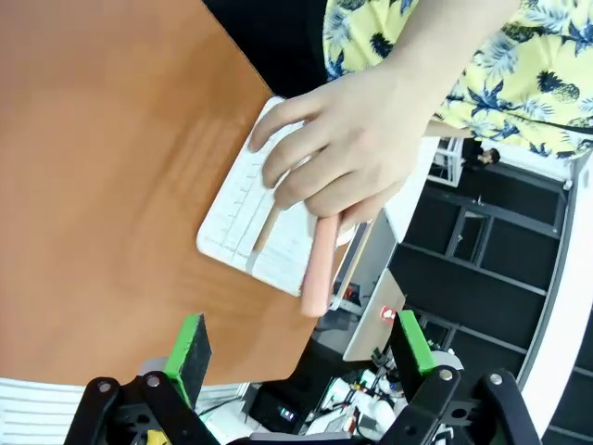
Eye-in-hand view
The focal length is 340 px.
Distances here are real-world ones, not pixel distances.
<question>Checking: how far is point (224, 50) from point (204, 144)? Answer in a sentence.</question>
<answer>A straight line from point (224, 50) to point (204, 144) would be 152 millimetres long.</answer>
<question>Checking: how far is point (541, 343) from point (487, 261)? Answer in a sentence.</question>
<answer>A straight line from point (541, 343) to point (487, 261) would be 1501 millimetres long.</answer>
<question>Checking: how far is point (452, 248) from point (58, 428)? Answer in a sentence.</question>
<answer>A straight line from point (452, 248) to point (58, 428) would be 5227 millimetres long.</answer>
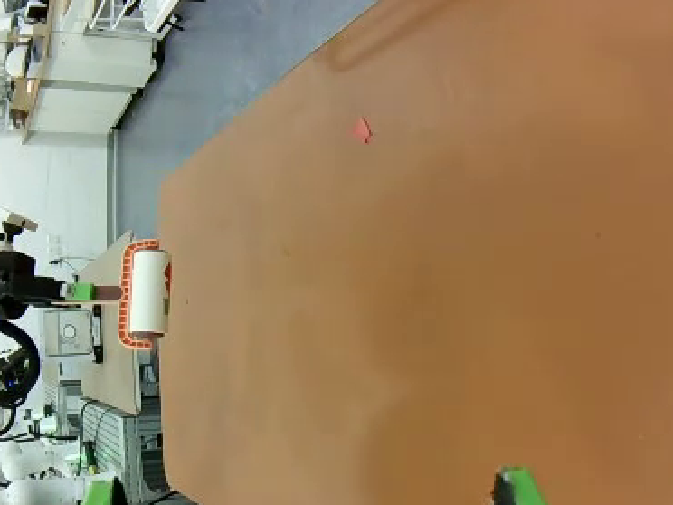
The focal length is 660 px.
<question>Checking: how far is point (632, 95) from the scrap at pixel (362, 127)? Answer in a sentence.</question>
<answer>A straight line from point (632, 95) to the scrap at pixel (362, 127) would be 313 millimetres long.</answer>
<question>Checking: how far is point (20, 75) from point (131, 80)? Answer in a sentence.</question>
<answer>A straight line from point (20, 75) to point (131, 80) would be 702 millimetres long.</answer>
<question>Checking: how far is point (362, 256) from point (82, 82)? Answer in a sentence.</question>
<answer>A straight line from point (362, 256) to point (82, 82) would be 3589 millimetres long.</answer>
